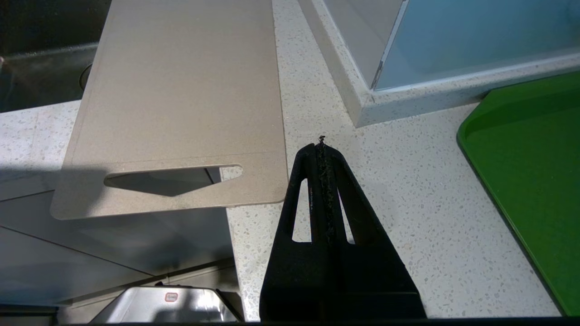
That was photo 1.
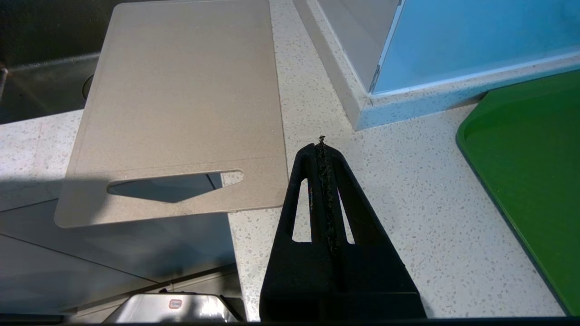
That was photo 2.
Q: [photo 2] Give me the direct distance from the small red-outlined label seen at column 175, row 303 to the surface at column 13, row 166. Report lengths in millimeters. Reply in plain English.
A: Estimated: 622 millimetres.
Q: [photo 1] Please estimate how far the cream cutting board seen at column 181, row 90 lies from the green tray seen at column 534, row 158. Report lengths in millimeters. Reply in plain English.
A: Around 451 millimetres.
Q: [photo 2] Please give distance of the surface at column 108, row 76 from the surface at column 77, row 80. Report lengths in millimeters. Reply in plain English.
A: I'd say 387 millimetres.
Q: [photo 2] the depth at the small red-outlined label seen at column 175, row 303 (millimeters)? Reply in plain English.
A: Roughly 829 millimetres.
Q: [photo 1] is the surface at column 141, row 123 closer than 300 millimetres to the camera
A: no
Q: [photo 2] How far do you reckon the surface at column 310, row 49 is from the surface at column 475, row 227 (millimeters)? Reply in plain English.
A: It's about 320 millimetres.
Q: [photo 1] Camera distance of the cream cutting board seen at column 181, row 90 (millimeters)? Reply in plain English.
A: 384 millimetres.
